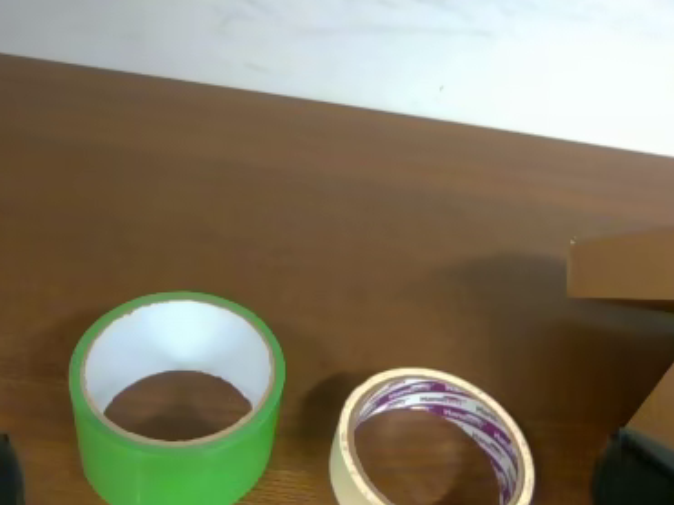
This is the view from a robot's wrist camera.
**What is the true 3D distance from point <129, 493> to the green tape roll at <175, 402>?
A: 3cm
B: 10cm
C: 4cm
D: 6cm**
D: 6cm

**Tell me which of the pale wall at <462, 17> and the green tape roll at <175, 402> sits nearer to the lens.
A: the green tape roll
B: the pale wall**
A: the green tape roll

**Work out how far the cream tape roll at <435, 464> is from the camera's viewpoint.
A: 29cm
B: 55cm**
A: 29cm

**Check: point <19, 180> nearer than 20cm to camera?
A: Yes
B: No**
B: No

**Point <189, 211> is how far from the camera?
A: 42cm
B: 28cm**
A: 42cm

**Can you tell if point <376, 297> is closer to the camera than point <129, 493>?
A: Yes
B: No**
B: No

